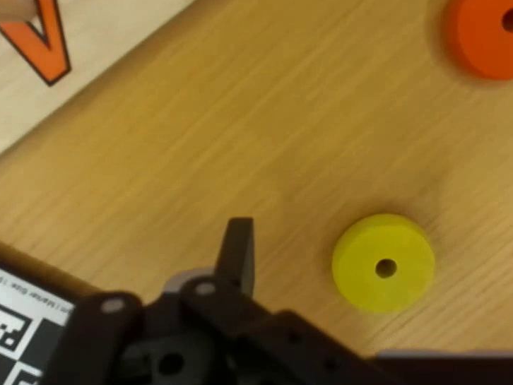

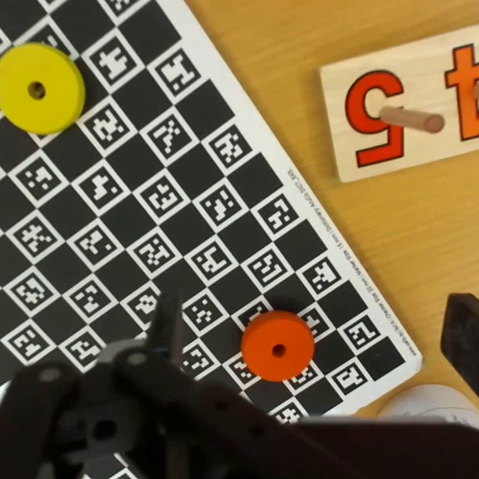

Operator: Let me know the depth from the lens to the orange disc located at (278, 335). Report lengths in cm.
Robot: 24.2
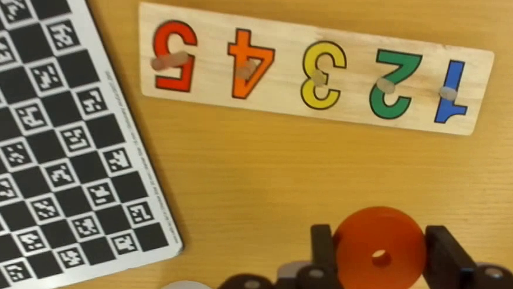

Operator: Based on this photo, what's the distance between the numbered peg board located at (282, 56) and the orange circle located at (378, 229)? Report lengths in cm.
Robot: 14.6
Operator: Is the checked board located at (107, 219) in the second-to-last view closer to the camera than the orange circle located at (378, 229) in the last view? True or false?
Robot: False
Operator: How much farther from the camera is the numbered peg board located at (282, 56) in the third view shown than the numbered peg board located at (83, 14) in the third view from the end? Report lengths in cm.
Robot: 11.2
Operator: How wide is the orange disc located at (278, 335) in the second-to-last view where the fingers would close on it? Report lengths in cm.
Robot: 3.7
